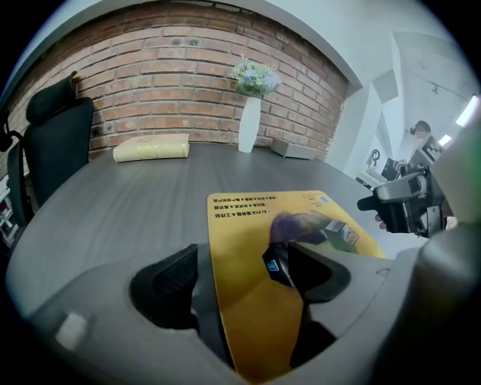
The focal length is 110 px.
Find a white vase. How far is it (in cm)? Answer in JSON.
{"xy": [249, 125], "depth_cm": 39.4}
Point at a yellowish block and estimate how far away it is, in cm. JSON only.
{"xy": [150, 148], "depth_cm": 25.6}
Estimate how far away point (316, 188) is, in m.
0.285
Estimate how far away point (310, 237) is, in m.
0.142
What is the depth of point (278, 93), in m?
0.462
